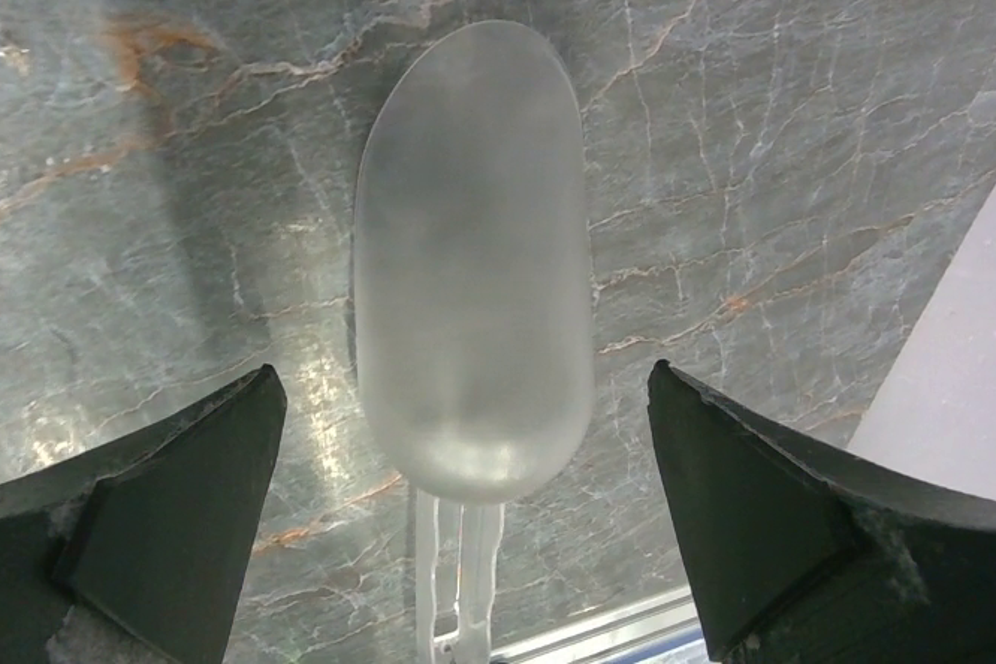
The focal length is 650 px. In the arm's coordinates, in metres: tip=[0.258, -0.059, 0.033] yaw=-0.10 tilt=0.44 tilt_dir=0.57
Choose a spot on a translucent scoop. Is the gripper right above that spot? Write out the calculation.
Translucent scoop: pixel (471, 226)
Where the gripper would land: (429, 314)
Offset right in the picture ≈ 0.012 m
Offset up in the picture ≈ 0.024 m
Picture right, in the arm's axes = (cos(yaw), sin(yaw)) = (cos(-0.10), sin(-0.10)) = (0.995, -0.100)
Picture up, in the arm's axes = (-sin(yaw), cos(yaw)) = (0.100, 0.995)
Move = offset right · picture right + offset up · picture up = 0.012 · (0.995, -0.100) + 0.024 · (0.100, 0.995) = (0.014, 0.023) m
Goal = tip + move = (0.258, -0.059) + (0.014, 0.023) = (0.272, -0.036) m
Distance to move = √(0.014² + 0.023²) = 0.027 m
Lined up (within 0.02 m)? 0.027 ≥ 0.02, so no
